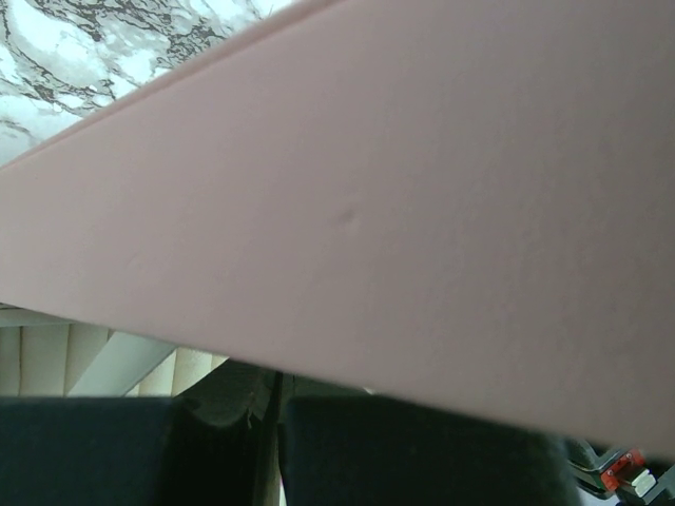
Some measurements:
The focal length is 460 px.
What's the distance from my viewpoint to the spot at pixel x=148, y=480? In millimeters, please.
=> The camera is separated from the spot at pixel x=148, y=480 by 30 mm.
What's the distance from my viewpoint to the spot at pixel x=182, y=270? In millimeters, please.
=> The camera is separated from the spot at pixel x=182, y=270 by 64 mm.
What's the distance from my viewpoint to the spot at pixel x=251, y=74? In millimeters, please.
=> The camera is separated from the spot at pixel x=251, y=74 by 58 mm.
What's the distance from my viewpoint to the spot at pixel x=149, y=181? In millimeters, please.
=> The camera is separated from the spot at pixel x=149, y=181 by 70 mm.
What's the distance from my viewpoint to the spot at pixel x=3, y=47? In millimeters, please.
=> The camera is separated from the spot at pixel x=3, y=47 by 163 mm.
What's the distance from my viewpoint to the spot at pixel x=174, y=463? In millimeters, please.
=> The camera is separated from the spot at pixel x=174, y=463 by 33 mm.
